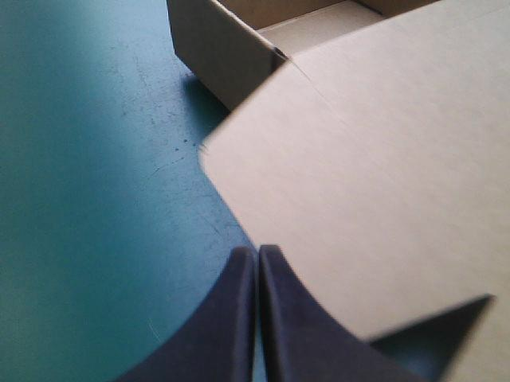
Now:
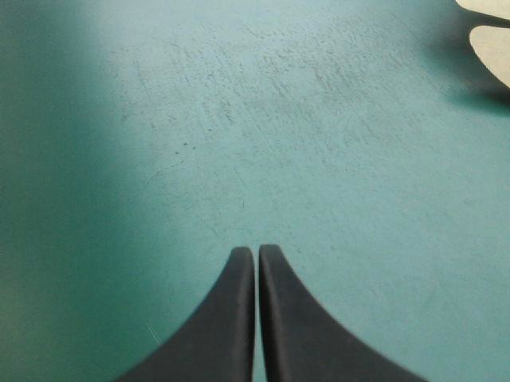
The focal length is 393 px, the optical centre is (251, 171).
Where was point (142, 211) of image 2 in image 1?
[142, 207]
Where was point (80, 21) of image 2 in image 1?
[79, 17]
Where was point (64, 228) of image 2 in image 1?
[64, 224]
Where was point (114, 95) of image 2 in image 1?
[114, 91]
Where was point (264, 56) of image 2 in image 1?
hidden
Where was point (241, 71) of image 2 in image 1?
hidden
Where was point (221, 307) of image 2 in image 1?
on the gripper
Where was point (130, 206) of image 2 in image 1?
[130, 203]
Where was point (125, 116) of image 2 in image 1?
[125, 112]
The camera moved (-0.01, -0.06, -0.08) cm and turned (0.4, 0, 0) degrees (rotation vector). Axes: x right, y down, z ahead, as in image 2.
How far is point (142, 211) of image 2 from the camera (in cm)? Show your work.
Match in image 1: (142, 207)
Lens distortion: small
With the camera's turn undone = (142, 207) rotated by (-0.4, 0, 0) degrees = (142, 210)
Parallax in y = 210 - 211 = -1 px, too small to triangulate
Estimated depth ≈ 32.8 cm
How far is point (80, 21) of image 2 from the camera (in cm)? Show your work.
Match in image 1: (79, 17)
Lens distortion: small
With the camera's turn undone = (79, 17) rotated by (-0.4, 0, 0) degrees = (79, 20)
Parallax in x = 79 - 80 = -1 px, too small to triangulate
Estimated depth ≈ 54.1 cm
